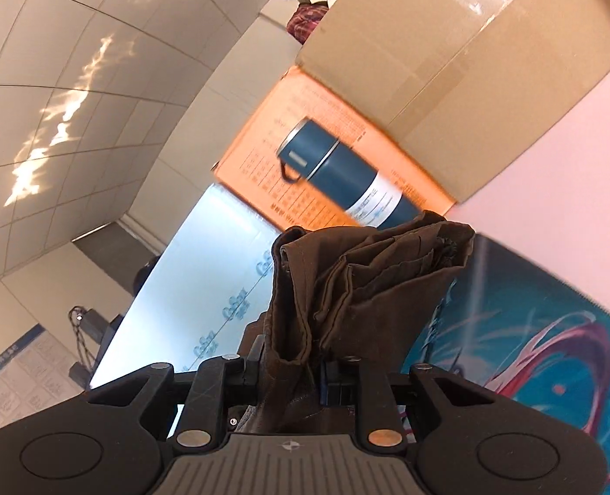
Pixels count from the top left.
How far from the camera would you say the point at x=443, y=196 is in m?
0.40 meters.
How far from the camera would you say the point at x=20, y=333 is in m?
1.85 meters.
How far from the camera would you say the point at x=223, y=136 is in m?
3.85 meters.
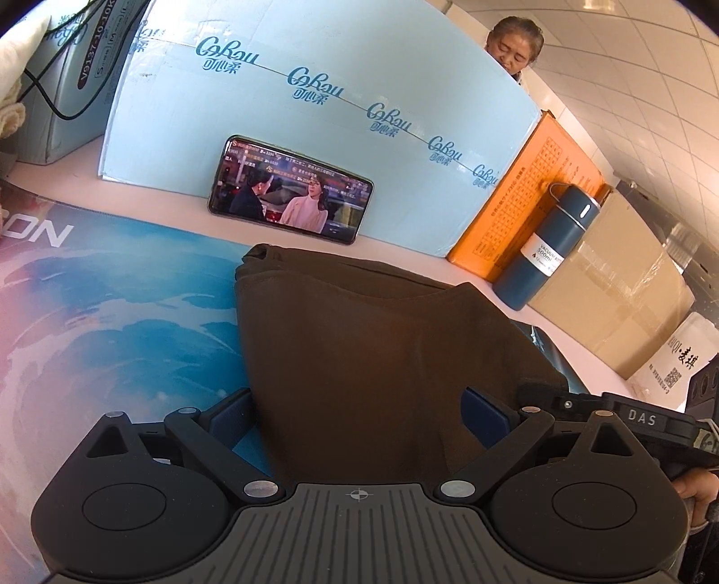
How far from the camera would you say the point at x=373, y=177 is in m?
0.34 meters.
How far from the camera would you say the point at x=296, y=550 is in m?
0.04 meters.
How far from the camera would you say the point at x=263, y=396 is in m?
0.14 meters.
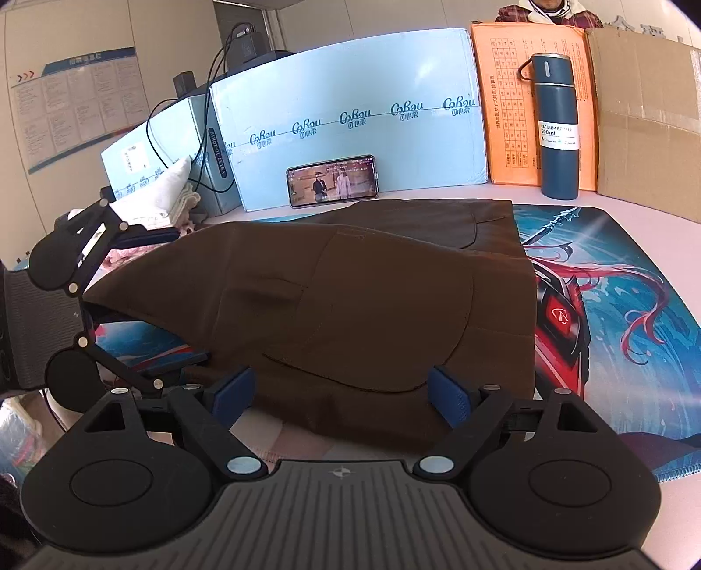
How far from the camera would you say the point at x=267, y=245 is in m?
0.26 meters.
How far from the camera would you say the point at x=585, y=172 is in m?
0.39 meters.
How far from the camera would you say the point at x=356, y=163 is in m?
0.51 meters.
